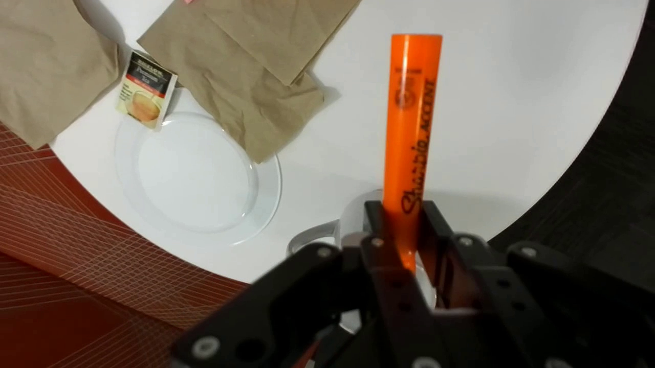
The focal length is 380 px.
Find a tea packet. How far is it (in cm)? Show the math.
Pixel: (146, 92)
Edge pixels: (136, 120), (156, 62)
Size in the image = √((156 - 136)² + (120 - 62)²) = 61 px
Physical size ≈ 6.1 cm
Distance = focal length · physical size / size in the image = 380 · 6.1 / 61 = 38.0 cm
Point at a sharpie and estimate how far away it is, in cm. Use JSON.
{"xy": [412, 122], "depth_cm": 13.3}
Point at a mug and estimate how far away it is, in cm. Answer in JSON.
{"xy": [353, 217], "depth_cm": 34.2}
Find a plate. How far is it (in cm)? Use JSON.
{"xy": [197, 176], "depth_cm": 40.5}
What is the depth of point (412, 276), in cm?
10.0
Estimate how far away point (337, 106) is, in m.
0.361
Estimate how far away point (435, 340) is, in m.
0.076
